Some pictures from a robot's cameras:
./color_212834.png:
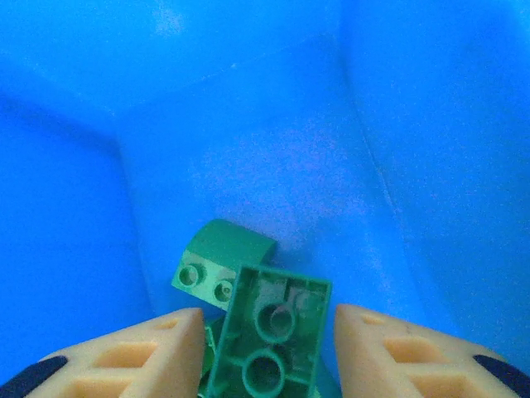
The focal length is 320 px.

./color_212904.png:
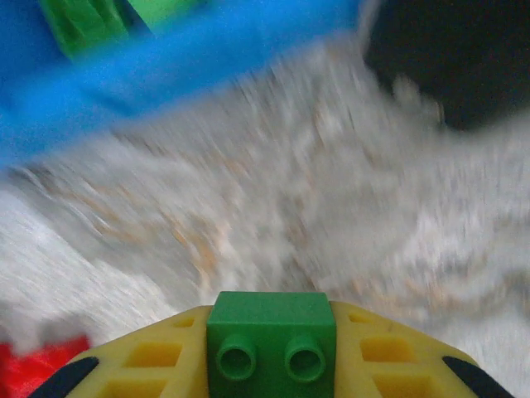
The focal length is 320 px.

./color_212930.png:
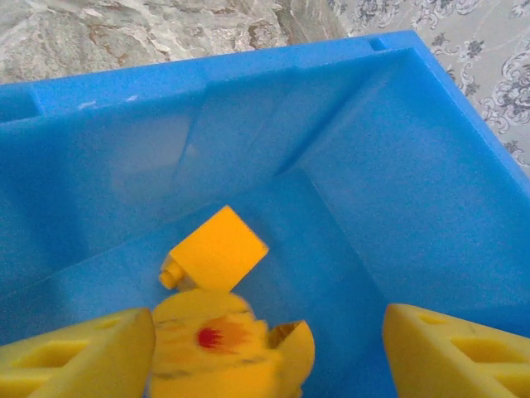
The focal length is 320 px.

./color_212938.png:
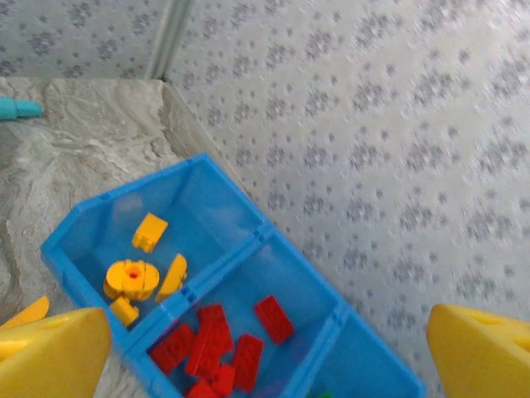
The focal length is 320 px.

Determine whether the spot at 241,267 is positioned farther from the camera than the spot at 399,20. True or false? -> true
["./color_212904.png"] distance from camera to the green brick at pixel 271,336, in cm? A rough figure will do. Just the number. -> 7
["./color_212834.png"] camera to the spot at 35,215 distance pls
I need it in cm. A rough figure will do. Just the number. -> 12
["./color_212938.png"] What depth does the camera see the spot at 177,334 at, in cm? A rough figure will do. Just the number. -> 40
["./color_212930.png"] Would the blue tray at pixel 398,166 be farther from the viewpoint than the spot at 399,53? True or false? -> true
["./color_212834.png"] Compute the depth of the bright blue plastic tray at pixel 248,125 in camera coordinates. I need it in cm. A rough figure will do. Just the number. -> 16
